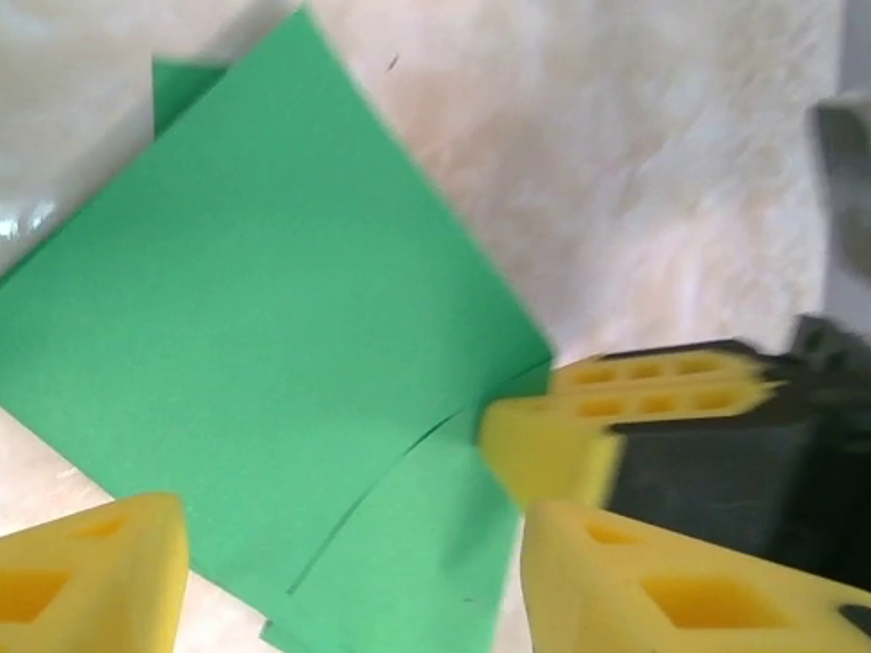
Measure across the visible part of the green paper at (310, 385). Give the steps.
Real size ≈ 9.4 cm
Edges: (189, 519), (459, 223)
Apparent size = √((459 - 189)² + (519 - 223)²) = 401 px
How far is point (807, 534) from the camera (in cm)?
12.9
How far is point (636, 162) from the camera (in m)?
0.28
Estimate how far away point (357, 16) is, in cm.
16.9
